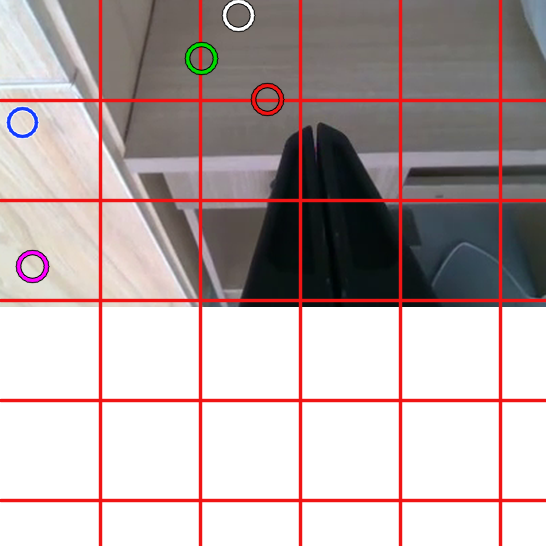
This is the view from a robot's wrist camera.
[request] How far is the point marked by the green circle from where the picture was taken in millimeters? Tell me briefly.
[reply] 569mm, roughly.
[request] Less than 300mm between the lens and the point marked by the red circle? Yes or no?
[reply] no
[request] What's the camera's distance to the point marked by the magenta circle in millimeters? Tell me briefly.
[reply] It's 766mm away.
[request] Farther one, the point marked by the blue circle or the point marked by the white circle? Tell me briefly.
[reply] That's the point marked by the white circle.
